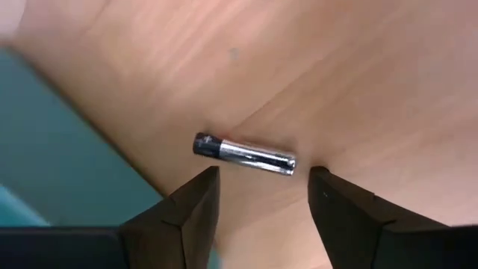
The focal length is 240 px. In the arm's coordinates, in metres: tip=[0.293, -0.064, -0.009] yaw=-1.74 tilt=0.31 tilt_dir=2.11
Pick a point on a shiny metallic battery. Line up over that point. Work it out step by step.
Shiny metallic battery: at (245, 154)
Spot straight below the gripper: (264, 176)
Error right in the image ≈ -0.007 m
Error up in the image ≈ 0.014 m
Image right, in the arm's axes = (cos(yaw), sin(yaw)) = (cos(-1.74), sin(-1.74)) = (-0.168, -0.986)
Image up, in the arm's axes = (-sin(yaw), cos(yaw)) = (0.986, -0.168)
Move = error right · image right + error up · image up = -0.007 · (-0.168, -0.986) + 0.014 · (0.986, -0.168) = (0.015, 0.005) m
Goal = tip + move = (0.293, -0.064) + (0.015, 0.005) = (0.308, -0.059) m
Length of the move = √(0.015² + 0.005²) = 0.016 m
Already lined up (within 0.02 m)? 0.016 < 0.02, so yes
